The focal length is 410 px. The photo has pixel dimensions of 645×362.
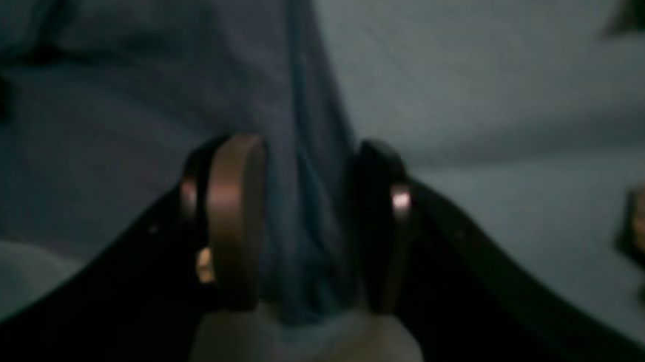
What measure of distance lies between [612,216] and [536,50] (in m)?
0.048

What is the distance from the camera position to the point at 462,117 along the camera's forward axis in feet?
0.384

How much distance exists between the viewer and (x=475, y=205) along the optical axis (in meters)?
0.119

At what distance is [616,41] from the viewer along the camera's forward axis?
10.2 cm

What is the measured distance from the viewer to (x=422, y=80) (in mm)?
120

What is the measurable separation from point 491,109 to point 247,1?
0.255 feet

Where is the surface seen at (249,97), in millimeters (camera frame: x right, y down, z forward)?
(-22, -25, 123)

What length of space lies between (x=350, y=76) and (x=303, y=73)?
0.014 metres

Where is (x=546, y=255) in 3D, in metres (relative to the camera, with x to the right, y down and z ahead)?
(0.063, 0.021, 0.115)

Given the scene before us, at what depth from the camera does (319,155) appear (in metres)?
0.119

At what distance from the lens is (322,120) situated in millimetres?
118

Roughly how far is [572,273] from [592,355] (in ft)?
0.237

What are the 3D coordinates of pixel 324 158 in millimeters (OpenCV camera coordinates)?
(0, -7, 119)

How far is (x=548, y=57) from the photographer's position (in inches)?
4.25

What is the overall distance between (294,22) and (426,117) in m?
0.047

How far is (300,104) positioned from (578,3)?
75 mm

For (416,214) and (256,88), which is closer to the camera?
(416,214)

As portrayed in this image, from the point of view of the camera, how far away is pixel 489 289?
0.063 meters

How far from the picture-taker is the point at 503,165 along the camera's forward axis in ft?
0.379

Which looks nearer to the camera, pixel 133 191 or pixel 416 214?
pixel 416 214
